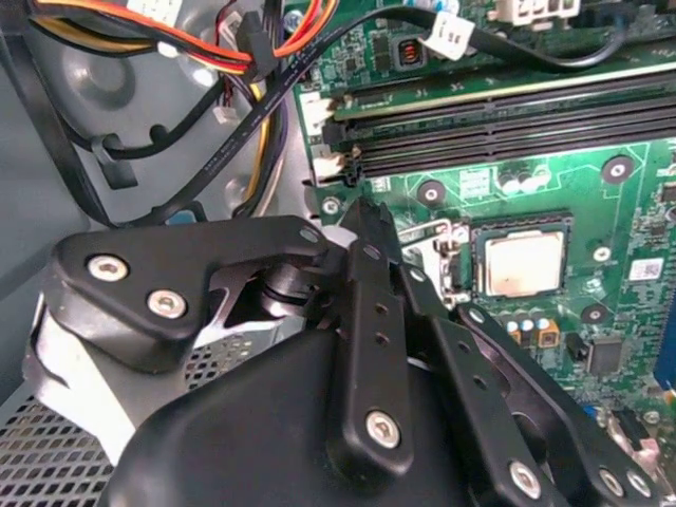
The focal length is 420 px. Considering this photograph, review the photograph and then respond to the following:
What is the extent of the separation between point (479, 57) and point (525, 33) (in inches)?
0.68

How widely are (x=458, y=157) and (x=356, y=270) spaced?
86 millimetres

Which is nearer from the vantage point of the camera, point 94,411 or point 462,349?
point 94,411

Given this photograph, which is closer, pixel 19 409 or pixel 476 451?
pixel 476 451

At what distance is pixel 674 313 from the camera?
7.90 inches

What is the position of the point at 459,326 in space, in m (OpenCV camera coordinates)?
(0.030, 0.019, 0.102)

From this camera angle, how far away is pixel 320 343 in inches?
3.32

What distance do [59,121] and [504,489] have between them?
13.7 cm

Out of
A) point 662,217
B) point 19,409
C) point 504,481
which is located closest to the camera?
point 504,481

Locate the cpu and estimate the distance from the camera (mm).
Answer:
[523, 263], 187 mm

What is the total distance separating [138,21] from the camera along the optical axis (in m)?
0.113

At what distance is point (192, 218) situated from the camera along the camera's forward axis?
20.6cm

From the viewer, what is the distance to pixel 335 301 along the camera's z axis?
0.346 feet

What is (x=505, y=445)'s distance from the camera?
0.071 m

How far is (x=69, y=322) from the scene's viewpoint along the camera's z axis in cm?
6.8

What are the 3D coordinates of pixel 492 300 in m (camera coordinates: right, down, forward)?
(0.076, 0.024, 0.204)

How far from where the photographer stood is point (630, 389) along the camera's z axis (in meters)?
0.230
